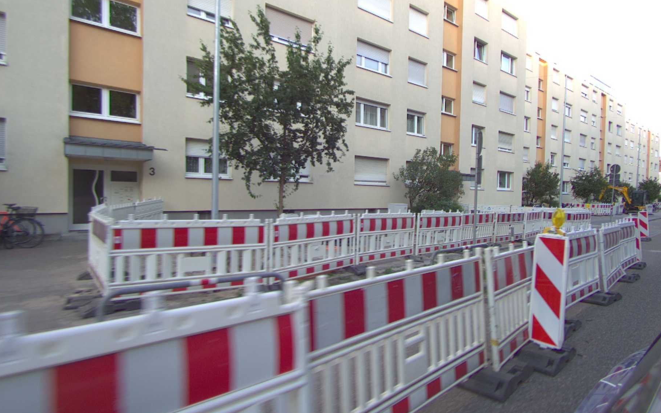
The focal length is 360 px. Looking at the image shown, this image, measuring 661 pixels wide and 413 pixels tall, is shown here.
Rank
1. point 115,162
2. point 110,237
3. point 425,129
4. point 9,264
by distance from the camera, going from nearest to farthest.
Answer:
point 110,237, point 9,264, point 115,162, point 425,129

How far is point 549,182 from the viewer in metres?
31.2

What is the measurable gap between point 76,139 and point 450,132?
19.5 meters

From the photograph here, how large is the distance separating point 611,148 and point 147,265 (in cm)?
5879

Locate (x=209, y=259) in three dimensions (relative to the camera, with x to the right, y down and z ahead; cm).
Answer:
(-310, 131, 920)

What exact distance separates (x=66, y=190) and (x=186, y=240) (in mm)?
8173

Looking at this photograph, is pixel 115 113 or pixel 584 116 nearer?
pixel 115 113

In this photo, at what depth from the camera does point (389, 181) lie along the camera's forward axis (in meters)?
19.1

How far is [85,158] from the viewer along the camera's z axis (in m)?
11.1

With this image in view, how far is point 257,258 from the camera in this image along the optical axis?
9.43 meters

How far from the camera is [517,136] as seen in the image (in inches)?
1082

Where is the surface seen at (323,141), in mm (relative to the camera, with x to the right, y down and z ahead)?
(-224, -2102, 12124)

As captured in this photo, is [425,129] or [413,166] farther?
[425,129]

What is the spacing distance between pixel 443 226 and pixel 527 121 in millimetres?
30553

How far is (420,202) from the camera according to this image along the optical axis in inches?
679

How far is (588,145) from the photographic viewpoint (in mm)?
43541

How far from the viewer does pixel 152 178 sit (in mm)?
11959

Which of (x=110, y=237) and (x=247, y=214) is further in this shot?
(x=247, y=214)

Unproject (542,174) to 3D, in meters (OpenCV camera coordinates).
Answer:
(18.98, -2.76, 32.89)

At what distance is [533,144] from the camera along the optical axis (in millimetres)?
34727

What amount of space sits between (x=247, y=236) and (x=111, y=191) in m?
8.94

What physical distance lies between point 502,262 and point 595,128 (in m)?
46.9

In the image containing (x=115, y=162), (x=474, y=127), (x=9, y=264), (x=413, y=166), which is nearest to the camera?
(x=9, y=264)
